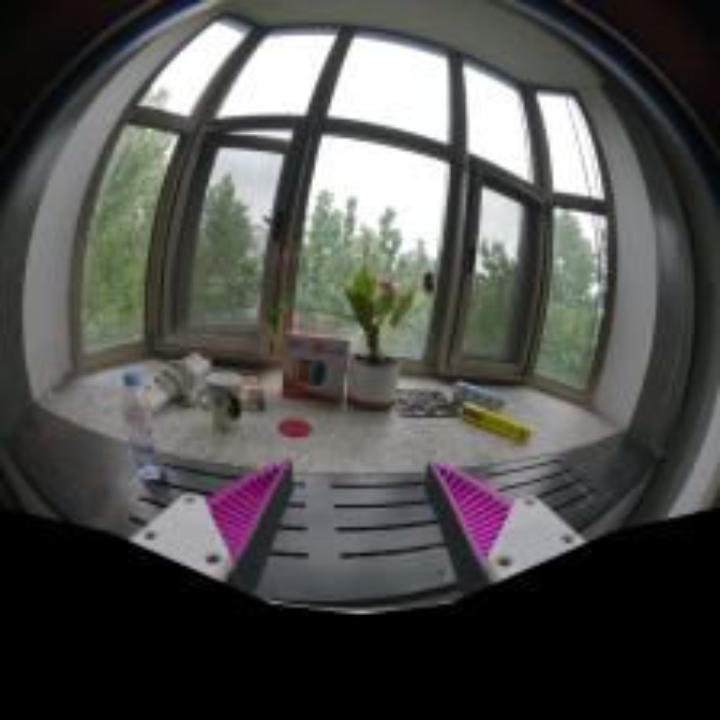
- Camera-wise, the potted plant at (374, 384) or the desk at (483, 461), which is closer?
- The desk is nearer.
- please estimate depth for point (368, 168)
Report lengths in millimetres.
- Maybe 1065 millimetres.
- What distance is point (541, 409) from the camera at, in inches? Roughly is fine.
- Depth: 42 inches.
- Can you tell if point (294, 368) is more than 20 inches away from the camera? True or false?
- true
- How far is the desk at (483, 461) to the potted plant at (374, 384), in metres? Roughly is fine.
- 0.40 metres
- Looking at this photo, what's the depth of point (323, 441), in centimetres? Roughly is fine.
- 68 centimetres or so.
